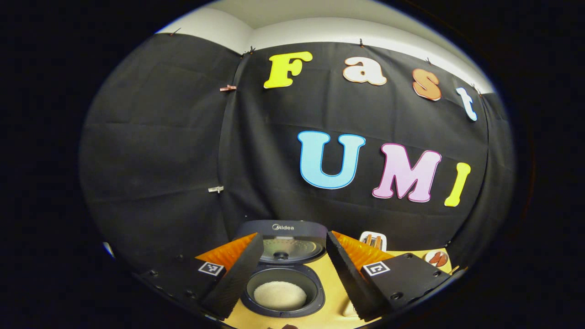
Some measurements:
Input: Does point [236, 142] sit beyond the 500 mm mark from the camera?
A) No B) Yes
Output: B)
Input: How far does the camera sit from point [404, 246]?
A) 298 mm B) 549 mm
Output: B)
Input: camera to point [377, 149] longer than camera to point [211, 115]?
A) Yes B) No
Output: B)
